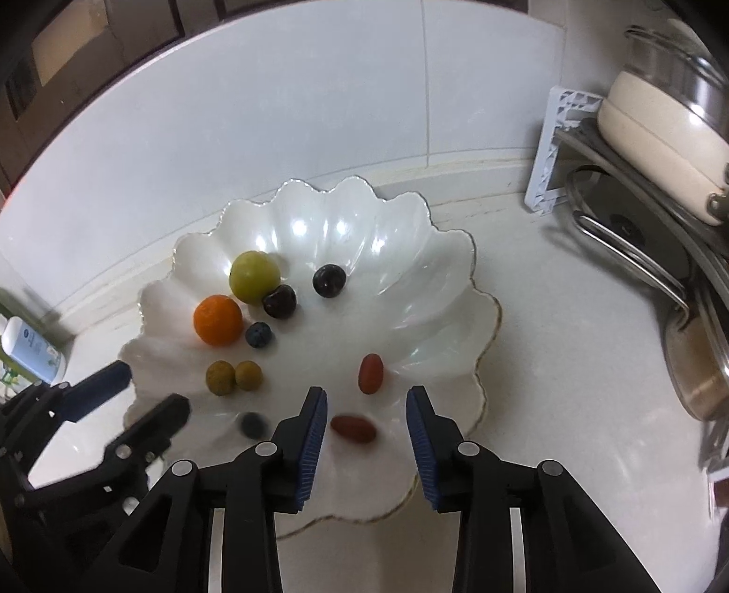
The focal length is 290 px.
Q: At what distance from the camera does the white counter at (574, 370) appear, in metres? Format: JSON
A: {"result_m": 0.194}
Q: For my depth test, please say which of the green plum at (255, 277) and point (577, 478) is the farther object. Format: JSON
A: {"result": "green plum at (255, 277)"}
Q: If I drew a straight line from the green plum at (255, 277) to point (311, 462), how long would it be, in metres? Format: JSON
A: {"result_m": 0.190}
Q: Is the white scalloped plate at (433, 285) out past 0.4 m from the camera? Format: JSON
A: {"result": false}
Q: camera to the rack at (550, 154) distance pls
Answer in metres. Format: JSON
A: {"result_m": 0.231}
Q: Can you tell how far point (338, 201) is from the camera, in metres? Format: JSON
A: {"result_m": 0.263}
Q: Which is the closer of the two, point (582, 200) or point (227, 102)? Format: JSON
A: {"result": "point (227, 102)"}
